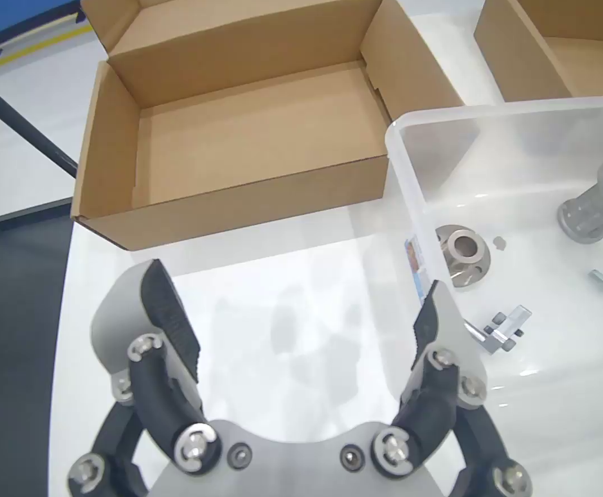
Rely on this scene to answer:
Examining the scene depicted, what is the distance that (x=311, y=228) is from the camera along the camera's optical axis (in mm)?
260

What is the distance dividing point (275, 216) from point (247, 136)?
11.6cm

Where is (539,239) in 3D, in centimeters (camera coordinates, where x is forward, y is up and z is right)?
(24.8, 0.9, 21.5)

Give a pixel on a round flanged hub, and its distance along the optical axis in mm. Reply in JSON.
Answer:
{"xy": [464, 249], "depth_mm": 232}

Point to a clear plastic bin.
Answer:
(406, 140)

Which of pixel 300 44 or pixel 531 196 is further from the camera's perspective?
pixel 300 44

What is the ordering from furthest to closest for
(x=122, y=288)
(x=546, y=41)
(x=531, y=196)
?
(x=546, y=41), (x=531, y=196), (x=122, y=288)

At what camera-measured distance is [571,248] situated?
0.797 ft

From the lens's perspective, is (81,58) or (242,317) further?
(81,58)

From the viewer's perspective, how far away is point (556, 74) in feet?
0.780

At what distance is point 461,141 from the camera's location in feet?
0.649

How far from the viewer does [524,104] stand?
183 mm

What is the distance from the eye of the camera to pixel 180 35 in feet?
0.930

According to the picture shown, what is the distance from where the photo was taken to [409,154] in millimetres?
200

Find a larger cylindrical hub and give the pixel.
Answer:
[600,202]

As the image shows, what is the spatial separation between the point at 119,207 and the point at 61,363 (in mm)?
157

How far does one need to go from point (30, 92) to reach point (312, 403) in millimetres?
1925

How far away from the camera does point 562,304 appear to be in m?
0.223

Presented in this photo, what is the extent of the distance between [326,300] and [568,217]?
9.48 inches

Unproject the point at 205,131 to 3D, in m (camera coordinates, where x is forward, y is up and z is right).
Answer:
(0.313, 0.136, -0.111)
